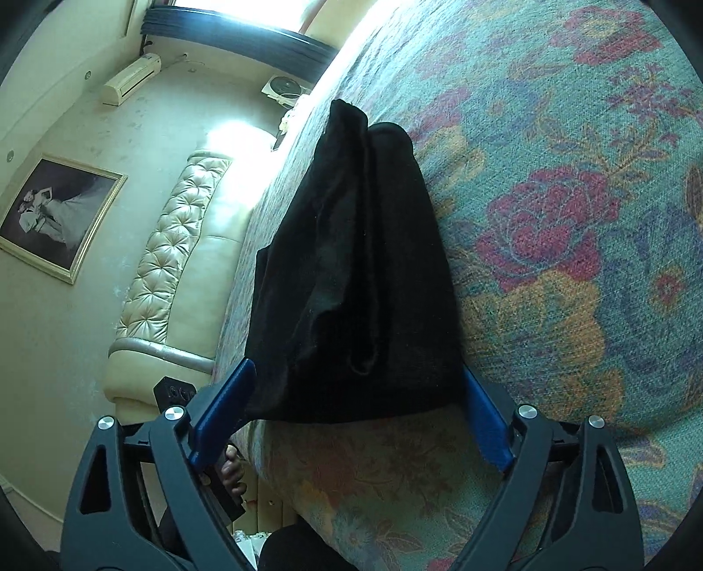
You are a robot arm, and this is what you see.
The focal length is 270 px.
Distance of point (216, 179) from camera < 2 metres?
yes
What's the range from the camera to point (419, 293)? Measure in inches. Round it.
5 inches
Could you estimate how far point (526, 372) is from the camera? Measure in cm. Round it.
8 centimetres
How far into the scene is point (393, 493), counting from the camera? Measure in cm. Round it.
12 centimetres
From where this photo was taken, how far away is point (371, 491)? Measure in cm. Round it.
13 centimetres
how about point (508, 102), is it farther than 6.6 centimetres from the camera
yes
